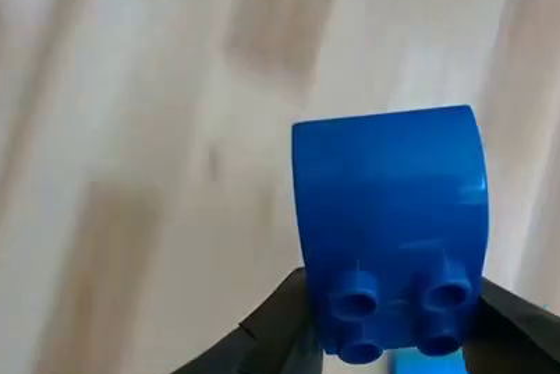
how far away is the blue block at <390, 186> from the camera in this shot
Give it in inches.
3.0 in.
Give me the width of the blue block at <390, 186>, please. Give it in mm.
33 mm.
